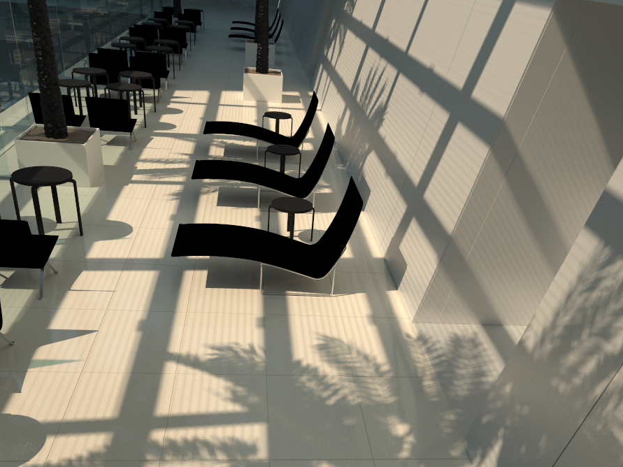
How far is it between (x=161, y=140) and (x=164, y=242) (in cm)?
499

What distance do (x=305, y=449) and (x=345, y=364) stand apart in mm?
1300

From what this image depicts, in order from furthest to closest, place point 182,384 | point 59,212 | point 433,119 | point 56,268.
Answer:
1. point 59,212
2. point 433,119
3. point 56,268
4. point 182,384

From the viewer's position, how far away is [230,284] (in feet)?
23.5

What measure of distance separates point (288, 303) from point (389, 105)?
14.4ft

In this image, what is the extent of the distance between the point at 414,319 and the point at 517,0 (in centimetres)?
326

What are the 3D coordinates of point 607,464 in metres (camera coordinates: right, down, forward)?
(1.68, 1.29, 3.23)

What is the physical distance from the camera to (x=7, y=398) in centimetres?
495

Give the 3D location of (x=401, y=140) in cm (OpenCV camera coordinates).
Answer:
(126, -127, 885)

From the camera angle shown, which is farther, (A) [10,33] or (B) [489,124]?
(A) [10,33]

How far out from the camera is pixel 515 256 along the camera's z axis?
645 centimetres

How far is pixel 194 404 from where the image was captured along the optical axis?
5.06 metres

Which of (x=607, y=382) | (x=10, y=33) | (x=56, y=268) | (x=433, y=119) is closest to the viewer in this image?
(x=607, y=382)

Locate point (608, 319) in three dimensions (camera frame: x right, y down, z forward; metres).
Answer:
(1.81, 0.52, 3.63)

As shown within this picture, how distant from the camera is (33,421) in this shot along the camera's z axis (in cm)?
471

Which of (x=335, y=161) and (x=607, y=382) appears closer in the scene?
(x=607, y=382)

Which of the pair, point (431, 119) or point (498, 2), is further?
point (431, 119)

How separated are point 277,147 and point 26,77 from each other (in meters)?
4.97

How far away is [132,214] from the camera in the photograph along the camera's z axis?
8.92m

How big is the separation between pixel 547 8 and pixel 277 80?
1152cm

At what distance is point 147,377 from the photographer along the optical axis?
5367 mm

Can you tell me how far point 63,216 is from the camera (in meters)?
8.64

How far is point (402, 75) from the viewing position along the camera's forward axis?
31.8 ft
